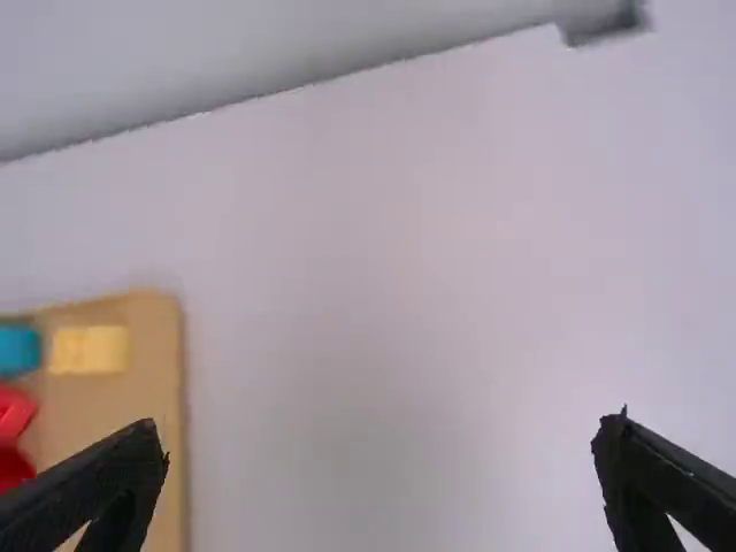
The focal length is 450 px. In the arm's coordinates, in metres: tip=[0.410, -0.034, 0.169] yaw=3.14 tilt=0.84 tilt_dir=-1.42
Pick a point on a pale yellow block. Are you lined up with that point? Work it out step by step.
Pale yellow block: at (91, 349)
Where the gripper would land, going straight down: (433, 451)
Error right in the image ≈ -0.238 m
Error up in the image ≈ 0.070 m
Image right, in the arm's axes = (cos(yaw), sin(yaw)) = (cos(3.14), sin(3.14)) = (-1.000, 0.002)
Image up, in the arm's axes = (-sin(yaw), cos(yaw)) = (-0.002, -1.000)
Move = error right × image right + error up × image up = -0.238 × (-1.000, 0.002) + 0.070 × (-0.002, -1.000) = (0.238, -0.070) m
Target = tip + move = (0.410, -0.034) + (0.238, -0.070) = (0.648, -0.104) m
Length of the move = √(0.238² + (-0.070)²) = 0.248 m
Lined up (within 0.02 m)? 0.248 ≥ 0.02, so no
